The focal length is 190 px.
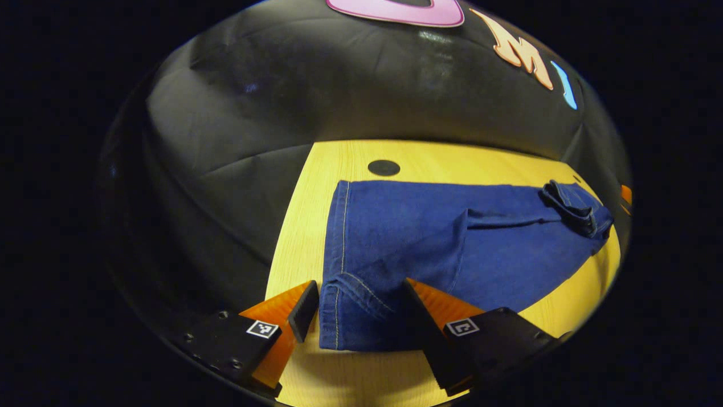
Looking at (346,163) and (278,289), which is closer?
(278,289)

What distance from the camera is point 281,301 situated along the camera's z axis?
0.298 ft

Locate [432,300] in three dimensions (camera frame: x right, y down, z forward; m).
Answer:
(0.044, 0.068, 0.093)

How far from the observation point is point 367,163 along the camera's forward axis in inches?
12.28

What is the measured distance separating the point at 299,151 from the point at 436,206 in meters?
0.326

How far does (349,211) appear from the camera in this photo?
8.07 inches

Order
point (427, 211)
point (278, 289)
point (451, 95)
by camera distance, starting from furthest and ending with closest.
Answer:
point (451, 95)
point (427, 211)
point (278, 289)

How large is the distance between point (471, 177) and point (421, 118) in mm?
181

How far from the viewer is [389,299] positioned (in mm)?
120

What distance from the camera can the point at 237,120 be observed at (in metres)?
0.285

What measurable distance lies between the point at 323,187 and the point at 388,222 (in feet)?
0.374

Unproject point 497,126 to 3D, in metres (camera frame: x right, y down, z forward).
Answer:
(0.361, -0.236, 0.343)

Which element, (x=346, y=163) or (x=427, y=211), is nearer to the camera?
(x=427, y=211)

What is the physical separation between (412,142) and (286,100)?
0.298 metres

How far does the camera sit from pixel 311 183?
0.854 ft

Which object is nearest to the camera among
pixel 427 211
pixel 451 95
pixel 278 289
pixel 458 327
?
pixel 458 327

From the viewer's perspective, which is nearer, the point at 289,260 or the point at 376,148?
the point at 289,260

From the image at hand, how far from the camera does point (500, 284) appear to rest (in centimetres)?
12.0

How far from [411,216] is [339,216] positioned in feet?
0.264

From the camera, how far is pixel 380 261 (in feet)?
0.496

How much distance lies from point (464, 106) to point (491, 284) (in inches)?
15.88

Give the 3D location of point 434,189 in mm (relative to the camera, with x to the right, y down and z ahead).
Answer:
(100, -22, 235)

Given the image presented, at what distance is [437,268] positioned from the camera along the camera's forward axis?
141 millimetres
